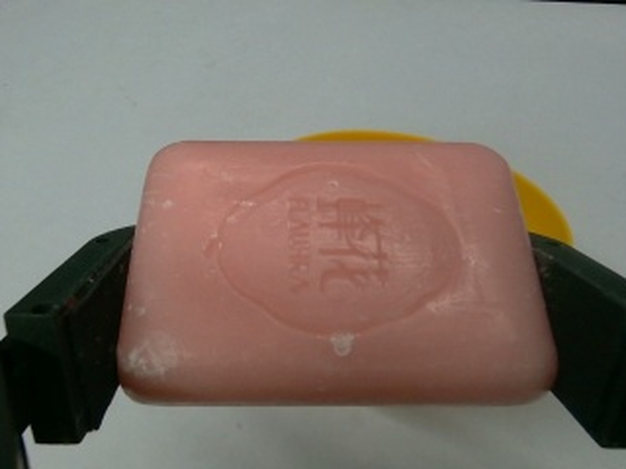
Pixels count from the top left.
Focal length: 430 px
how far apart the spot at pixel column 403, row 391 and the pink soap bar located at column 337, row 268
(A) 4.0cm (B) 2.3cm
(B) 2.3cm
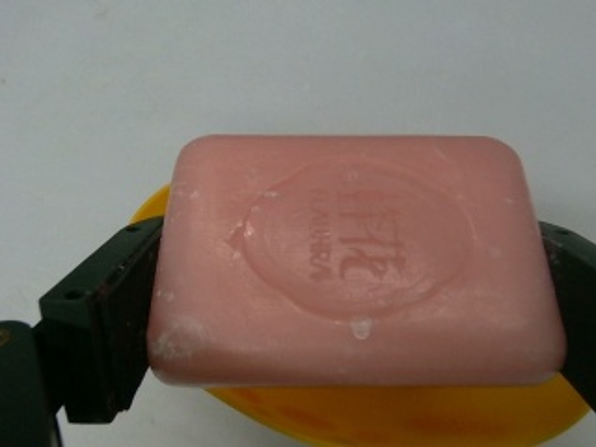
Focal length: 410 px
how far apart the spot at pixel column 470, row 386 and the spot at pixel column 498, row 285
1.9cm
